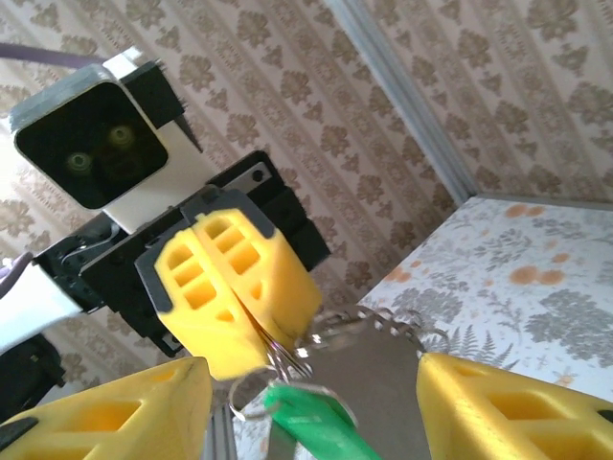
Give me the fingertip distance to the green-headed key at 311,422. Measured from the fingertips, the green-headed key at 311,422 is 25 millimetres away.
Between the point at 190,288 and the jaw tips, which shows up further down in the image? In the image, the jaw tips appear further down.
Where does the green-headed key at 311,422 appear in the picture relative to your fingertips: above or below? The green-headed key at 311,422 appears below the fingertips in the picture.
